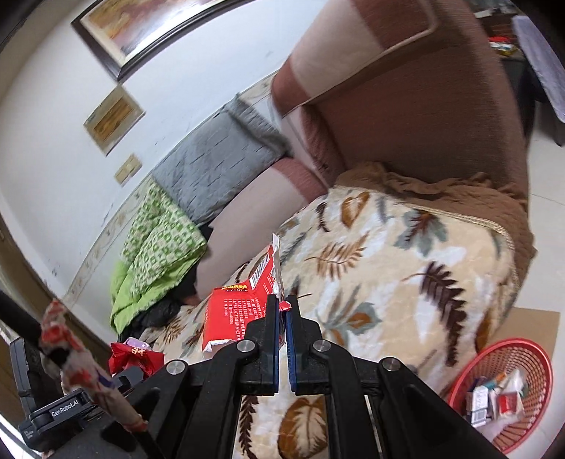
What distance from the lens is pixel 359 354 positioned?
0.969 ft

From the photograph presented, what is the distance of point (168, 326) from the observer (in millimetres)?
830

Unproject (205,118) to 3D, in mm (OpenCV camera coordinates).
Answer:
(-393, -581, 1020)

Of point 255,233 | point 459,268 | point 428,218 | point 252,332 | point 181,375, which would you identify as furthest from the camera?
point 255,233

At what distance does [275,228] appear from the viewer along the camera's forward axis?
91.4 cm

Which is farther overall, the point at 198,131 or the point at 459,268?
the point at 198,131

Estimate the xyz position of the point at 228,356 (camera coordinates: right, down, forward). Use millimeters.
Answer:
(-19, 45, 70)

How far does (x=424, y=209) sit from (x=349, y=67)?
387 mm

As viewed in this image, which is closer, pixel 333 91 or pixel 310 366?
pixel 310 366

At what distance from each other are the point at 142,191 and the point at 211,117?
1.739ft

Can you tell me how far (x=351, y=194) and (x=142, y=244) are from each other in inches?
38.67

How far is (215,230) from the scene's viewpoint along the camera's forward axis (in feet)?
3.035

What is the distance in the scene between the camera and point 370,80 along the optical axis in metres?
0.469

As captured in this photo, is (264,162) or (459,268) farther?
(264,162)

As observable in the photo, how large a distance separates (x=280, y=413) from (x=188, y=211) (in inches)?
33.35

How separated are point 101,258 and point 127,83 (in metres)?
1.032

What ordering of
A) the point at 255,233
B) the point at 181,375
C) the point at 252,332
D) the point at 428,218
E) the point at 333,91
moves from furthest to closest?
the point at 255,233
the point at 333,91
the point at 428,218
the point at 252,332
the point at 181,375

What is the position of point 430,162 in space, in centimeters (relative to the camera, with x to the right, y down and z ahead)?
(37.7, -17.7, 46.7)

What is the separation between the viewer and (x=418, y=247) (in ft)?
1.205

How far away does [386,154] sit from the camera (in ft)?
2.060

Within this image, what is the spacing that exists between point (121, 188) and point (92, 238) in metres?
0.374

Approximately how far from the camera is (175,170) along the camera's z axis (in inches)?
35.89

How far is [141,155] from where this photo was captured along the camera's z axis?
974 millimetres
